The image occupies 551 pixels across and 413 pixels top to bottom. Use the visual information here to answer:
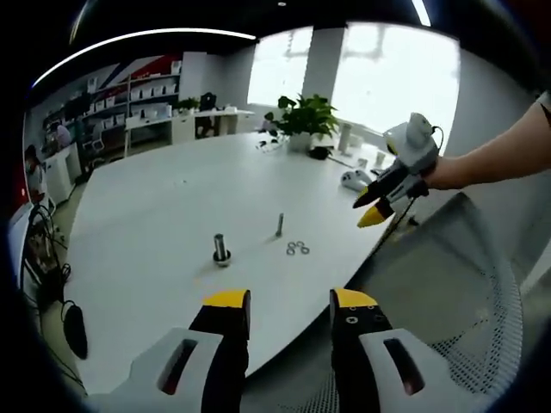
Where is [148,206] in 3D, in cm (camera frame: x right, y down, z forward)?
(-41.8, -1.2, 43.3)

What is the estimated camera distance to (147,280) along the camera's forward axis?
0.837ft

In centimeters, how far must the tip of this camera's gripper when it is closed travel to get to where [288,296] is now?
20.2

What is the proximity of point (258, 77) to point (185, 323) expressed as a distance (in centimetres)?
457.3

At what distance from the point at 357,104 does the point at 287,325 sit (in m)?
2.781

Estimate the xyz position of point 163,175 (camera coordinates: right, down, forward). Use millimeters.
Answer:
(-498, -140, 599)

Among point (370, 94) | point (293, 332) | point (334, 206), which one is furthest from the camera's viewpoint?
point (370, 94)

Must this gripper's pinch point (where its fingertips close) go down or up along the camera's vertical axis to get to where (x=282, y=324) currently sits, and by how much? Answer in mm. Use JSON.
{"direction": "down", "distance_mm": 133}

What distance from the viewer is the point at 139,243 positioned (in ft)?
1.045

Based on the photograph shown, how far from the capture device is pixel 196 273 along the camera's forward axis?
0.990 feet

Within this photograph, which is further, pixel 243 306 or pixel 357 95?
pixel 357 95

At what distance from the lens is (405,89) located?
5.425 feet

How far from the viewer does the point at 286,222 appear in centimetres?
47.5

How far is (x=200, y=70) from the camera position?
11.857 ft

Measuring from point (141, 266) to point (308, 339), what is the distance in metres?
0.351

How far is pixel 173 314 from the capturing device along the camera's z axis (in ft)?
0.725

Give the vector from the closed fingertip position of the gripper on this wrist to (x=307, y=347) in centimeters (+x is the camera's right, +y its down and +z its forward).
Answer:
(3.5, 16.7, 10.4)

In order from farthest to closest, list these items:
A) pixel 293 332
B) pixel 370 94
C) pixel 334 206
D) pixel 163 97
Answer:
pixel 163 97, pixel 370 94, pixel 334 206, pixel 293 332

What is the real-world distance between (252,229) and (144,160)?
784 mm

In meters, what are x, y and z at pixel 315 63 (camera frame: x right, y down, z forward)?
(0.449, -2.338, 2.186)

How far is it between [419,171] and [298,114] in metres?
0.854

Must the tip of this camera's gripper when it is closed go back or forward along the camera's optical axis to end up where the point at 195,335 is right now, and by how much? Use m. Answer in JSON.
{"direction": "back", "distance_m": 0.071}

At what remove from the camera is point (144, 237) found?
337mm

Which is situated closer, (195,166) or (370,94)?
(195,166)

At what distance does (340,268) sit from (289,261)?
111 millimetres

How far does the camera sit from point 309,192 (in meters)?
0.631
